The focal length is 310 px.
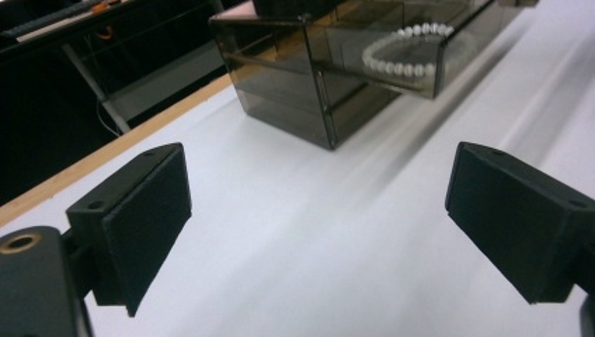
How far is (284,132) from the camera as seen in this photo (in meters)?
0.298

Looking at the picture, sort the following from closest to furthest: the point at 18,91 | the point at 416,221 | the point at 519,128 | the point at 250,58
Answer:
the point at 416,221, the point at 519,128, the point at 250,58, the point at 18,91

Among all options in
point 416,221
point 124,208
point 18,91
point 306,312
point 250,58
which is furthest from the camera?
point 18,91

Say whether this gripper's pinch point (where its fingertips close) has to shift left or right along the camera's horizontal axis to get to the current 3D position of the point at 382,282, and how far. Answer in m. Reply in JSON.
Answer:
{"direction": "right", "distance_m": 0.035}

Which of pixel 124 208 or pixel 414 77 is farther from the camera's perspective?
pixel 414 77

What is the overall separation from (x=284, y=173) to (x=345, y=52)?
105mm

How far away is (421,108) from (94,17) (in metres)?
1.081

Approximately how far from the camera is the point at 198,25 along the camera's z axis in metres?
1.816

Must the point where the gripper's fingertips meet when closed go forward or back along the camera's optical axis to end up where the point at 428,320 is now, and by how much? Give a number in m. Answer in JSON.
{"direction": "forward", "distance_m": 0.030}

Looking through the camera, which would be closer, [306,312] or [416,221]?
[306,312]

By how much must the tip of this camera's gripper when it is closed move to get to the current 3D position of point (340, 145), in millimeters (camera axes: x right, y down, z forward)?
(26, -22, 148)

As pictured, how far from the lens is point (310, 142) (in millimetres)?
273

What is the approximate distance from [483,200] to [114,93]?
69.76 inches

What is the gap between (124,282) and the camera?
0.068m

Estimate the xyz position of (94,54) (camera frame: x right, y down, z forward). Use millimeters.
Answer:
(-1006, -569, 1497)

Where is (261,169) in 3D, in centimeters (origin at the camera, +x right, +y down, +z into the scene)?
(-3.1, 0.0, 26.3)

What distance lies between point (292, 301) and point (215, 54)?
1917 millimetres

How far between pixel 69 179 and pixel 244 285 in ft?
0.944

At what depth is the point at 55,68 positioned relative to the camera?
1.338m

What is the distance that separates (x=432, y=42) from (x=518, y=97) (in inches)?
6.05

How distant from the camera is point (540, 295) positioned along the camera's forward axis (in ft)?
0.226

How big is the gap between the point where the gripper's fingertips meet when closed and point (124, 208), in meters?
0.066

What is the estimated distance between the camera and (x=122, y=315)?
18.8 cm

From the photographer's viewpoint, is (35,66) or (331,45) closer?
(331,45)

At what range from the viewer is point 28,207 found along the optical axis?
325mm

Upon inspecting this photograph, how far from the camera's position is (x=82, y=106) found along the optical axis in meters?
1.443

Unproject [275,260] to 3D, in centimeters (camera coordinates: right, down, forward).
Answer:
(-1.4, 5.7, 18.9)
